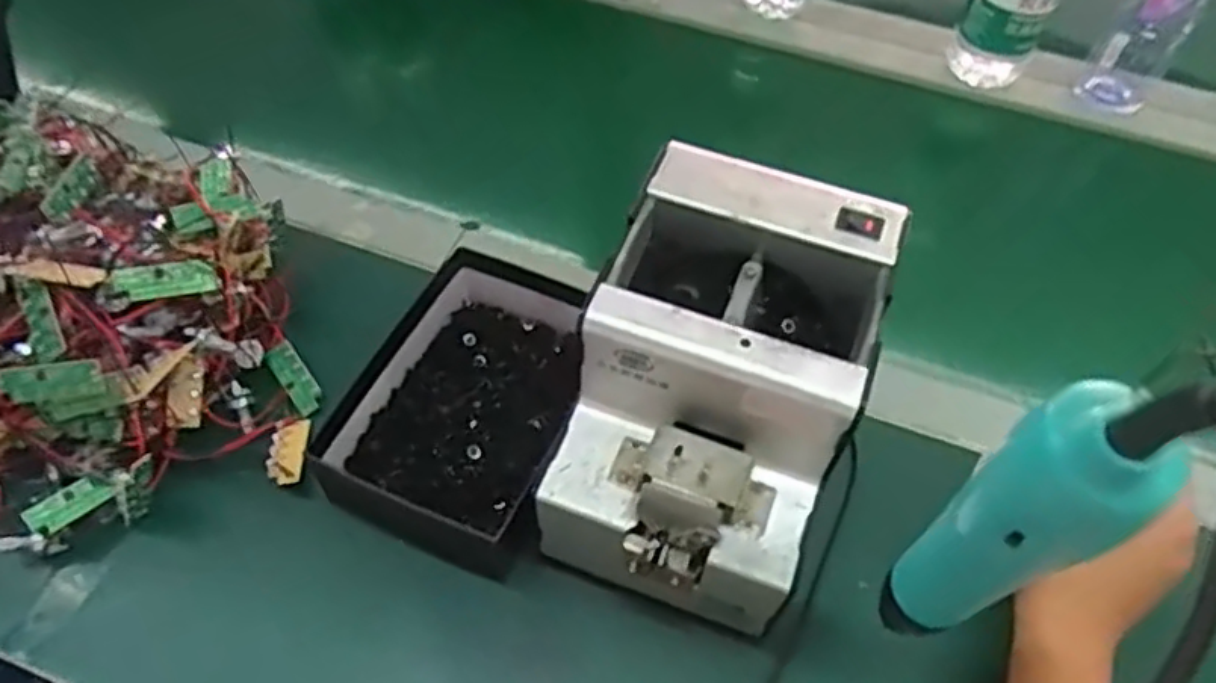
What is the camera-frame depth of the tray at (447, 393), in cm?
48.7
